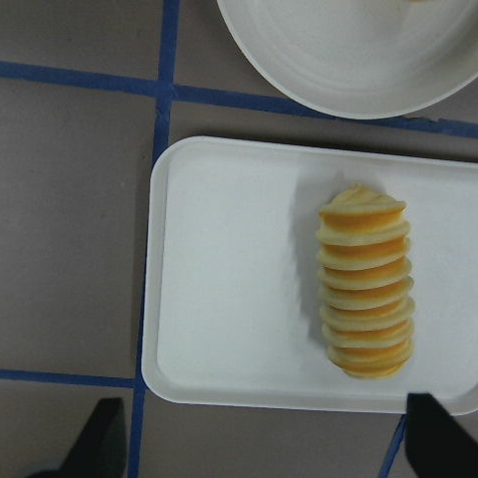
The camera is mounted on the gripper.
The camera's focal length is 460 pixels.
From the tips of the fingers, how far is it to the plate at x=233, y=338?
8.6 inches
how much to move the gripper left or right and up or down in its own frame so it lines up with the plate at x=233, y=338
0.3 inches left, 1.8 inches down
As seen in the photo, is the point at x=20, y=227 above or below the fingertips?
above
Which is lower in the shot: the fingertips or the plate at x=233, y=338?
the fingertips
